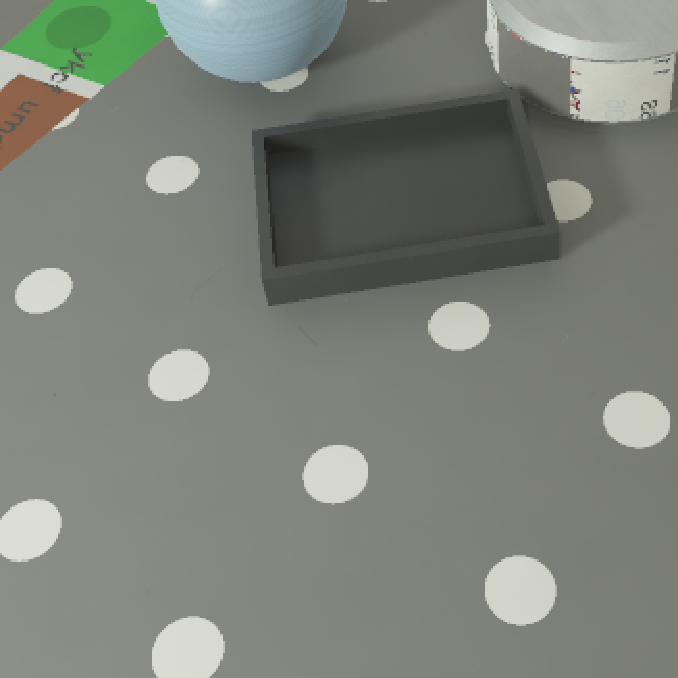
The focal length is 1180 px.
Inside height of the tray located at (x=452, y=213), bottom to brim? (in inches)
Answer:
0.3
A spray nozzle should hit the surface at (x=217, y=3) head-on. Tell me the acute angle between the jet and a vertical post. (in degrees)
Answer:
63
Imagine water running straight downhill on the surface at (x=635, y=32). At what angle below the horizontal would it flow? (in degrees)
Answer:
2
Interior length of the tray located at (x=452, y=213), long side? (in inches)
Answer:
3.2
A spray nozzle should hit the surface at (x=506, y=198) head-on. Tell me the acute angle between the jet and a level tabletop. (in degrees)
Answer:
90
